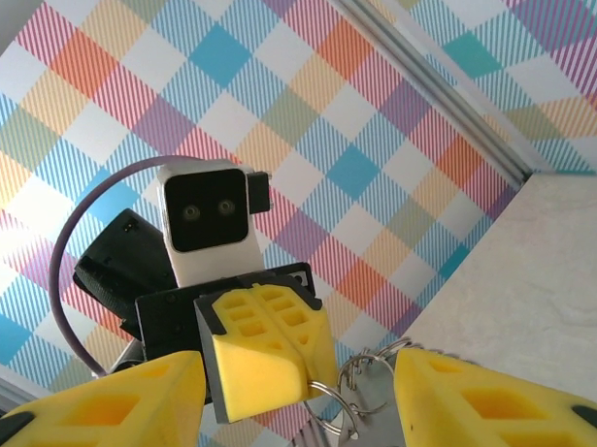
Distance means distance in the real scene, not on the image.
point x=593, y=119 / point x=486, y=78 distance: 18 centimeters
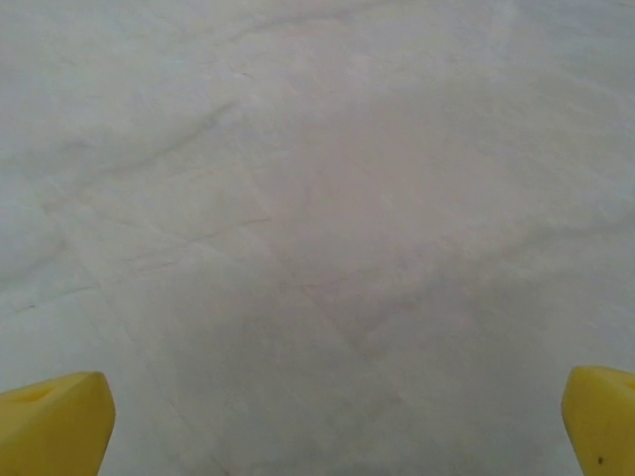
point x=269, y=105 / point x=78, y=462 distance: 17 centimeters
